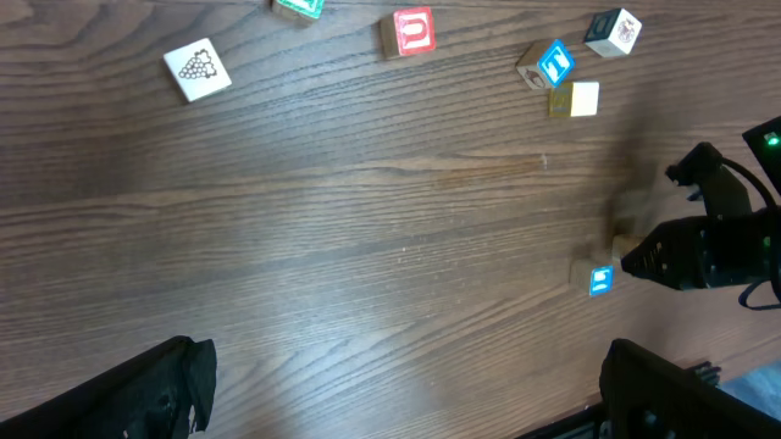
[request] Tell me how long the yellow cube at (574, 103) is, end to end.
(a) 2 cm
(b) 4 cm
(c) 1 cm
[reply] (b) 4 cm
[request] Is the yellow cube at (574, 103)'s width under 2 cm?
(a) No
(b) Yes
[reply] (a) No
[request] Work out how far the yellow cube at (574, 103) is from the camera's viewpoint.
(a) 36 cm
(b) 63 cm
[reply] (a) 36 cm
